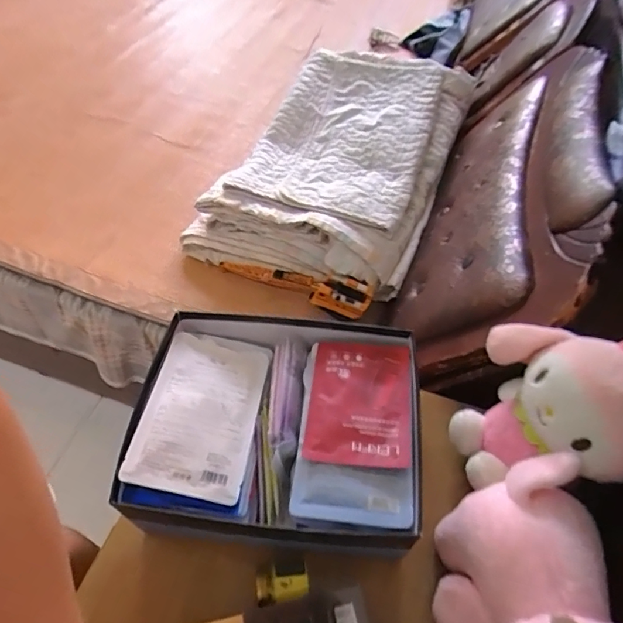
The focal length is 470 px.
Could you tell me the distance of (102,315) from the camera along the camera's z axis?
86.1 cm

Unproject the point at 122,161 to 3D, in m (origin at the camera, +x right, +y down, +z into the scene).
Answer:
(-0.464, -0.366, 1.150)

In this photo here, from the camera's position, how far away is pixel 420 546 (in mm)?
509

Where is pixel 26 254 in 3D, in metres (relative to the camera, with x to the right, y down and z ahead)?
(-0.554, -0.111, 0.912)

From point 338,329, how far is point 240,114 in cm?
87.9

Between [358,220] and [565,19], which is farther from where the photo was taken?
[565,19]

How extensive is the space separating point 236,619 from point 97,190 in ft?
3.125

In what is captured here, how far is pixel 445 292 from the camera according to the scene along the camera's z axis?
694mm

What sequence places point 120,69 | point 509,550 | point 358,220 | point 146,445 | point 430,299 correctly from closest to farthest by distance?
1. point 509,550
2. point 146,445
3. point 430,299
4. point 358,220
5. point 120,69

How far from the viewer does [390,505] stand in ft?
1.476

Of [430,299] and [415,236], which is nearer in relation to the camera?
[430,299]

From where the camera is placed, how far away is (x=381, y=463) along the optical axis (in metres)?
0.475

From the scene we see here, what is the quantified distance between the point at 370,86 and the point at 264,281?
0.508 meters

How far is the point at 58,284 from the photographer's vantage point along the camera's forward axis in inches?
34.35

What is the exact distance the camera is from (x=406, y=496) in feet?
1.486

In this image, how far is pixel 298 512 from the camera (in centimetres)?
45.5

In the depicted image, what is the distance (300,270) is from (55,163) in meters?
0.720

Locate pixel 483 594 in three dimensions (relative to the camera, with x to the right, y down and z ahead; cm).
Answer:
(15.4, 25.3, 42.0)

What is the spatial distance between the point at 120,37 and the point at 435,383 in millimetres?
1586

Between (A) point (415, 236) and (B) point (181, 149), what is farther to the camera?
(B) point (181, 149)

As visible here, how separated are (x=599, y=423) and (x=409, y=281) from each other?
0.420 metres

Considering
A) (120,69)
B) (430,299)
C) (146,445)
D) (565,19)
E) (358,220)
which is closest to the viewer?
(146,445)

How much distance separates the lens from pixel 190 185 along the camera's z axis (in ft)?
3.548
